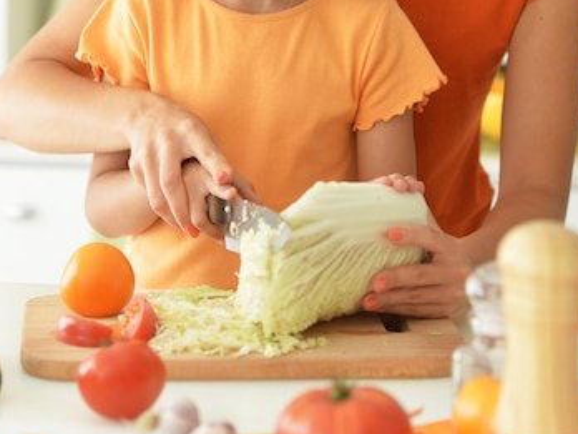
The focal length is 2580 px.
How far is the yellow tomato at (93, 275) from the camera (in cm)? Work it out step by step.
Opposite edges: (97, 241), (97, 318)
Real size: about 5.9 cm
Size in pixels = 318 - 241 = 77 px
Distance = focal length * real size / size in pixels = 2580 * 5.9 / 77 = 197.7 cm
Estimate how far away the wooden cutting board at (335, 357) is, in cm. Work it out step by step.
Opposite edges: (22, 338), (458, 338)
Real size: about 31.8 cm
Size in pixels = 458 - 22 = 436 px
Distance = focal length * real size / size in pixels = 2580 * 31.8 / 436 = 188.2 cm
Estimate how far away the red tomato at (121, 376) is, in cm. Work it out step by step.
Opposite edges: (76, 380), (165, 380)
Real size: about 6.0 cm
Size in pixels = 165 - 76 = 89 px
Distance = focal length * real size / size in pixels = 2580 * 6.0 / 89 = 173.9 cm
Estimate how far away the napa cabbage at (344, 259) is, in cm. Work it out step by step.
Opposite edges: (245, 319), (419, 193)
Real size: about 16.0 cm
Size in pixels = sqrt((419 - 245)^2 + (319 - 193)^2) = 215 px
Distance = focal length * real size / size in pixels = 2580 * 16.0 / 215 = 192.0 cm
